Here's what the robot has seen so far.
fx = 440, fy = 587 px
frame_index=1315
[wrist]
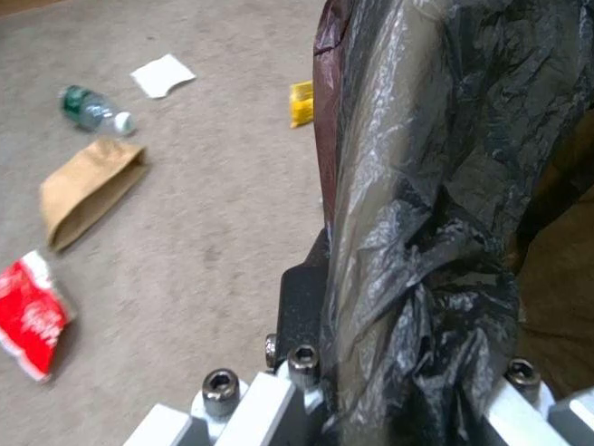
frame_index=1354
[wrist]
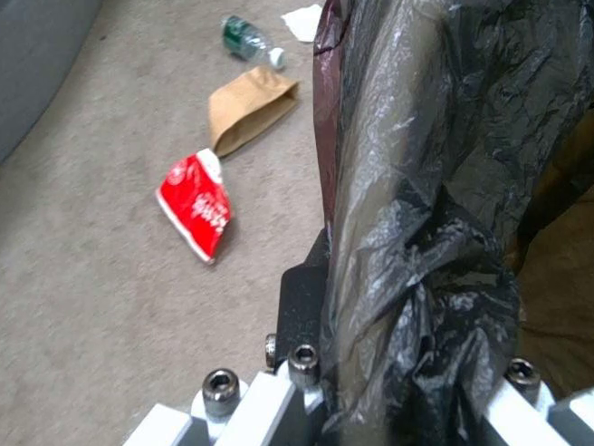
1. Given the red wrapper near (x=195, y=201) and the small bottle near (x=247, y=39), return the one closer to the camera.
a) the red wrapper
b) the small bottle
a
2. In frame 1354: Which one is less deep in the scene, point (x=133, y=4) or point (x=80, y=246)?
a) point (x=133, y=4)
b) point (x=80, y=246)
b
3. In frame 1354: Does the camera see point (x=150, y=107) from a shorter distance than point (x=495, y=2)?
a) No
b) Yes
a
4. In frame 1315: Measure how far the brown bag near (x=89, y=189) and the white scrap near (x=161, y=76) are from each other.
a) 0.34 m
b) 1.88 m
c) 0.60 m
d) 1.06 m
a
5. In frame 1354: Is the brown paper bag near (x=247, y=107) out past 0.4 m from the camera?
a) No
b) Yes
b
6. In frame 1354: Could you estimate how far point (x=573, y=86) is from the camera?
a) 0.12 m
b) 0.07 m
a
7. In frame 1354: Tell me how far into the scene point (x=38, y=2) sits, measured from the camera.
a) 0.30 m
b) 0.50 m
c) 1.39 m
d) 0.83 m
d
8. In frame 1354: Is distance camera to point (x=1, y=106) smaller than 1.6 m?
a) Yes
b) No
a
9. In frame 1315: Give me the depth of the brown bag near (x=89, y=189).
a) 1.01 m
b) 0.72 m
b
